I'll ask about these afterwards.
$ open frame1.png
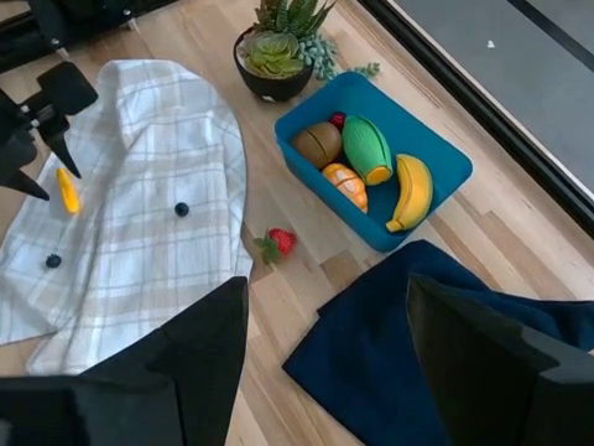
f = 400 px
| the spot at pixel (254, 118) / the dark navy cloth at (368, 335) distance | 11.9 in |
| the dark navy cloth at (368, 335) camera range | 15.7 in |
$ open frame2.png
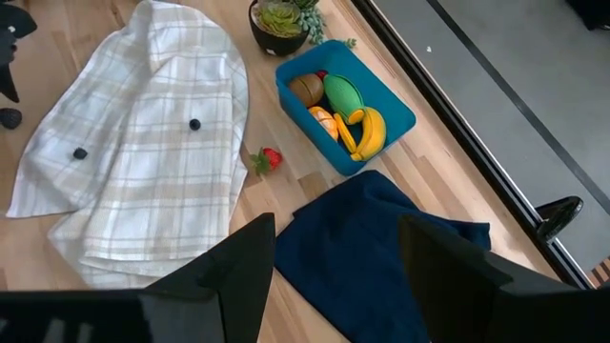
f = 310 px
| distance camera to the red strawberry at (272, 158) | 16.6 in |
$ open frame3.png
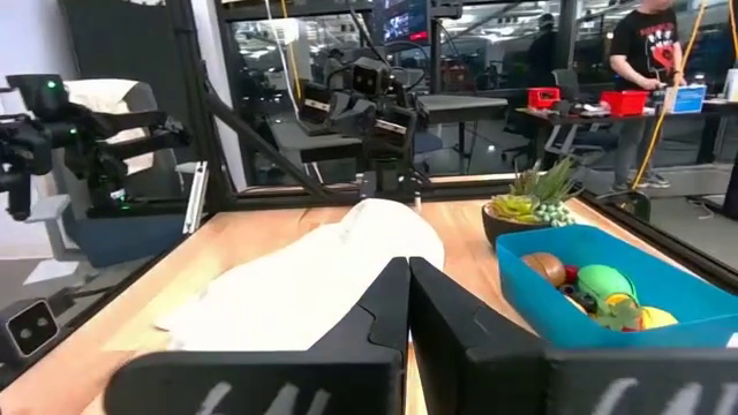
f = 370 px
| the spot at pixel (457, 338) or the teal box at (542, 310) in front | The spot at pixel (457, 338) |
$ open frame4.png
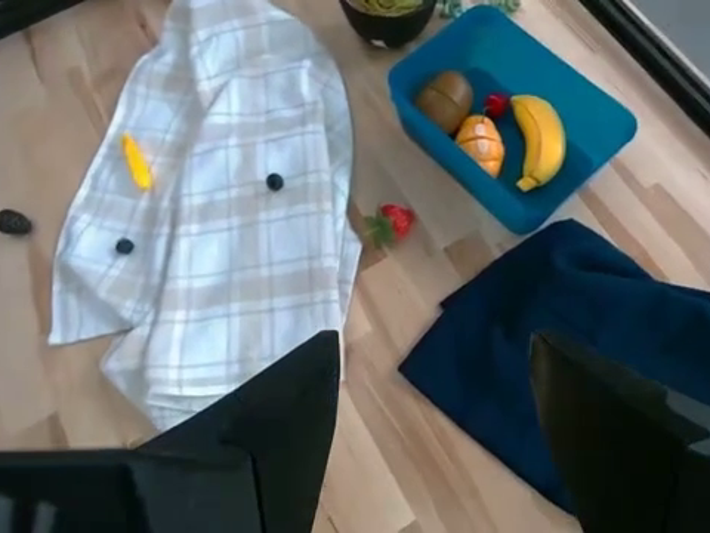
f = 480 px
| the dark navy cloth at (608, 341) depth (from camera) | 14.5 in |
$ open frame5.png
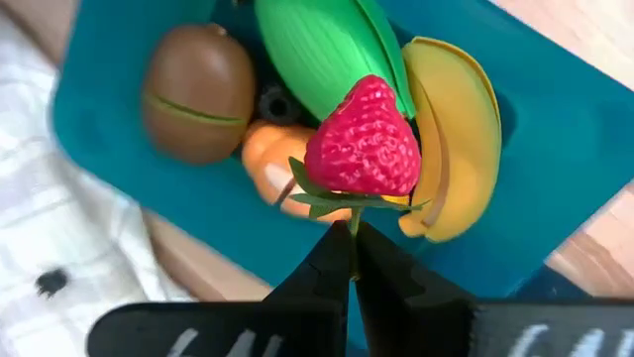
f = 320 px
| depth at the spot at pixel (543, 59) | 3.9 in |
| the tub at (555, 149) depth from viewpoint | 5.0 in |
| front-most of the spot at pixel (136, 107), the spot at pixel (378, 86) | The spot at pixel (378, 86) |
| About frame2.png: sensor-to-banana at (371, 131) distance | 18.1 in |
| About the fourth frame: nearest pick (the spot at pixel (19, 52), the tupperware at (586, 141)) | The tupperware at (586, 141) |
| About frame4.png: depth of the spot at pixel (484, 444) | 14.5 in |
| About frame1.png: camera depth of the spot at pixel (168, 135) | 19.0 in |
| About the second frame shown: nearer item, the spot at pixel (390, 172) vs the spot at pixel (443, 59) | The spot at pixel (390, 172) |
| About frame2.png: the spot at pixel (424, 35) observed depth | 74.1 in |
